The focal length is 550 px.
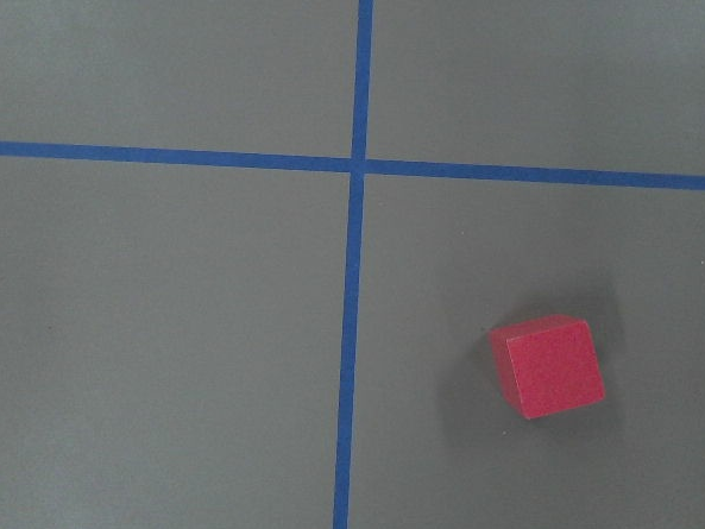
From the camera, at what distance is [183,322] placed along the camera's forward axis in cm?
38.4

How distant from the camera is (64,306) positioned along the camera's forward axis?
1.264ft

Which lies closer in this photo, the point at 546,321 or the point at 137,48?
the point at 546,321

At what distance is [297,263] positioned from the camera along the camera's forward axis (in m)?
0.383

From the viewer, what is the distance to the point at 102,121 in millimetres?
386

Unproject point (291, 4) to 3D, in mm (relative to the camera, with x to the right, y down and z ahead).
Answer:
(-42, -182, 384)

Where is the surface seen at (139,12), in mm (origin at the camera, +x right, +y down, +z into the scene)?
(-149, -177, 386)

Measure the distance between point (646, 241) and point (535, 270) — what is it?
0.260 ft

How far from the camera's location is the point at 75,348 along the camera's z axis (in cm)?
38.5

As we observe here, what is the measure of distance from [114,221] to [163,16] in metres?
0.148

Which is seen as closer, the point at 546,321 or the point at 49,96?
the point at 546,321

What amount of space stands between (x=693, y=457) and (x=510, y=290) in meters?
0.171

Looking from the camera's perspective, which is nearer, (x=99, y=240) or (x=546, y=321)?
(x=546, y=321)

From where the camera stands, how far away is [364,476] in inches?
15.03

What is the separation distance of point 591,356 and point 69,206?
358mm

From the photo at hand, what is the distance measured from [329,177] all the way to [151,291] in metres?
0.147

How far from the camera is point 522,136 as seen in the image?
1.252 feet

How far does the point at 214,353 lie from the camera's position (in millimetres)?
384

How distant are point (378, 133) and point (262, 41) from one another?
0.341 ft

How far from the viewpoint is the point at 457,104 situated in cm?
38.3

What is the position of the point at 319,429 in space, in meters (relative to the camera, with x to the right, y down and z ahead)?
(-0.023, 0.114, 0.382)
